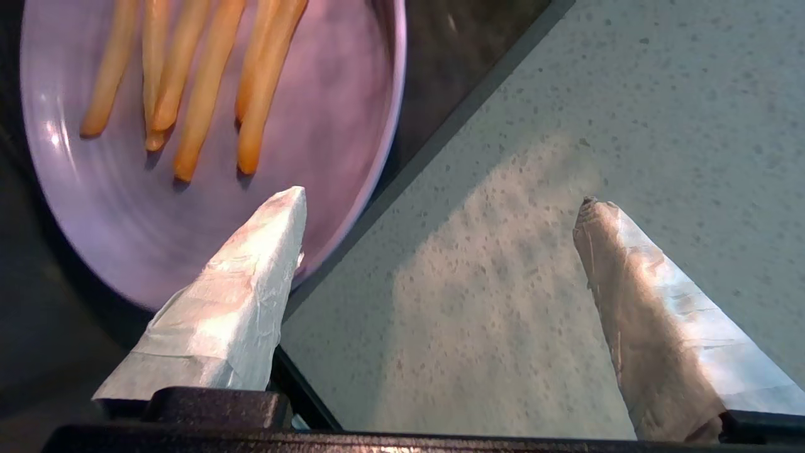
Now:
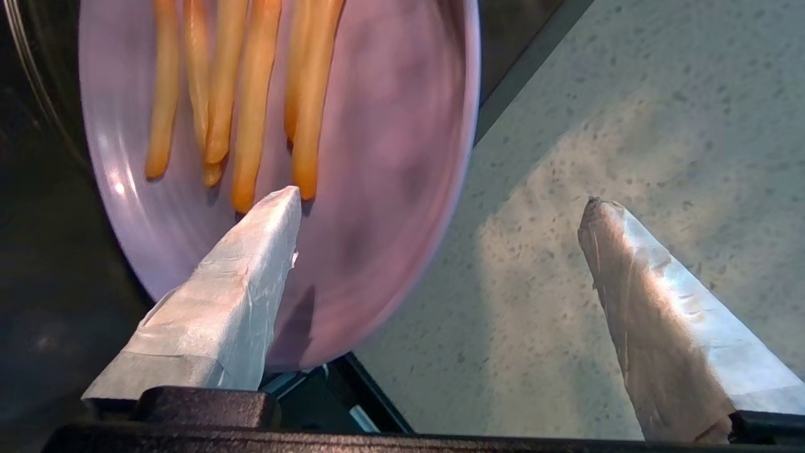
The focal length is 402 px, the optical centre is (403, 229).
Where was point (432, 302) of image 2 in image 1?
[375, 313]
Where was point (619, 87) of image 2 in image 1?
[540, 131]
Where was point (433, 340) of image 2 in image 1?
[375, 349]
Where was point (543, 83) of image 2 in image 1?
[480, 122]
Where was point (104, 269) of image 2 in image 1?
[36, 271]
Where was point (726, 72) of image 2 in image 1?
[617, 127]
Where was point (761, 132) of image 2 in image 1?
[641, 174]
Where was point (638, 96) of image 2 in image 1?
[554, 139]
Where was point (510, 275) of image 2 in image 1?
[447, 288]
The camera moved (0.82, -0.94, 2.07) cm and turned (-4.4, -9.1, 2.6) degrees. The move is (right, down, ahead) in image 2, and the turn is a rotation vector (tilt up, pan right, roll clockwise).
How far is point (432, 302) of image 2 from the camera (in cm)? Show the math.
Match in image 1: (375, 313)
Lens distortion: small
With the camera's turn undone = (375, 313) rotated by (4.4, 9.1, -2.6) degrees = (442, 281)
Shift in y = 281 - 302 = -21 px
Pixels from centre = 281 - 229 = 52 px
Depth = (focal length × move down - pixels from centre × move ahead) / shift = (402 × (-0.94) - 52 × 2.07) / (-21) = (-377.88 - 107.64) / (-21) = -485.52 / (-21) = 23.1 cm
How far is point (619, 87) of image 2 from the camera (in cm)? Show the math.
Match in image 1: (540, 131)
Lens distortion: small
With the camera's turn undone = (540, 131) rotated by (4.4, 9.1, -2.6) degrees = (614, 81)
Shift in y = 81 - 87 = -6 px, too small to triangulate
Depth ≈ 15.9 cm
